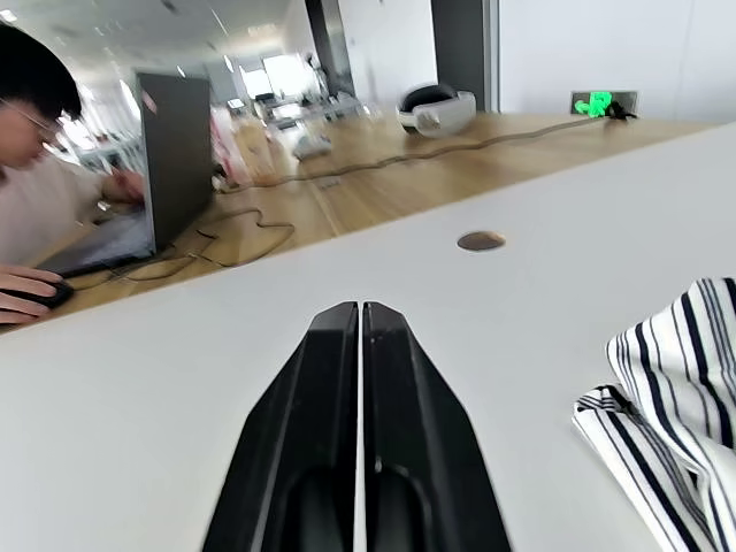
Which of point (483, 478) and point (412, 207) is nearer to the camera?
point (483, 478)

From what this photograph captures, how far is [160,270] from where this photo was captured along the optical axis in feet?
1.604

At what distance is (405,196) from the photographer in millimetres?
567

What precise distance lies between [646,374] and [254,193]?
75.1 cm

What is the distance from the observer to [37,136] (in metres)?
0.658

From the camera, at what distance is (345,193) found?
63.6cm

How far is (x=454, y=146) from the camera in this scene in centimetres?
78.4

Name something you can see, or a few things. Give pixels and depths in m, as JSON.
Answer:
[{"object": "wooden desk", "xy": [378, 173], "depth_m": 0.711}]

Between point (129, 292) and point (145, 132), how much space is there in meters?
0.212

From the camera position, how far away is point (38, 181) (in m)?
0.747

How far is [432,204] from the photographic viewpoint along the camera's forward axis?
51.1 centimetres

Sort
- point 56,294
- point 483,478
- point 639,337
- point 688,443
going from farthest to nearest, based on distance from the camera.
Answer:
point 56,294 → point 639,337 → point 688,443 → point 483,478

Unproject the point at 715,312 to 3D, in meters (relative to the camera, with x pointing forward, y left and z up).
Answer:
(0.198, -0.198, -0.010)

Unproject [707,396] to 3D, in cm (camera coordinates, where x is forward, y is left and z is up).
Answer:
(17.4, -17.0, -5.1)

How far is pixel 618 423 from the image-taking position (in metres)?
0.173

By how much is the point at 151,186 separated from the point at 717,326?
606 mm

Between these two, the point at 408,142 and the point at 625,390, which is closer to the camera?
the point at 625,390

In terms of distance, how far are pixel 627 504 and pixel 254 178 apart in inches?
35.16
